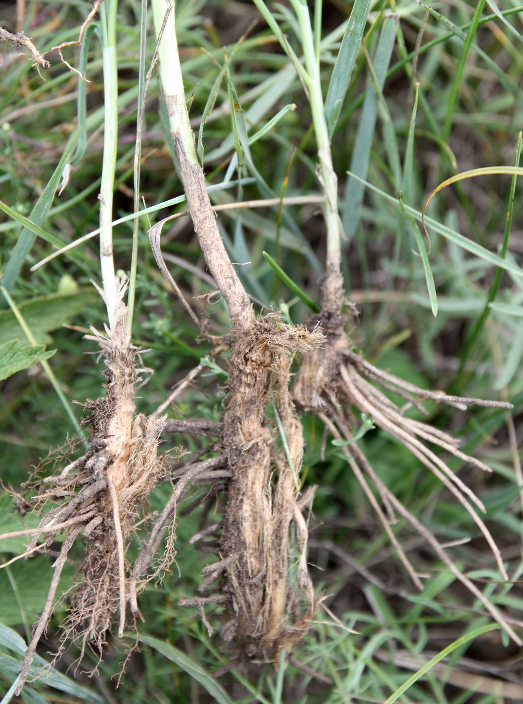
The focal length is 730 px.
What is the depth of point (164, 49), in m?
0.150
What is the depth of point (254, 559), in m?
0.154
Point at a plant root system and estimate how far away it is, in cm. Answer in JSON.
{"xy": [265, 494], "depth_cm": 15.5}
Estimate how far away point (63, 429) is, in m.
0.197
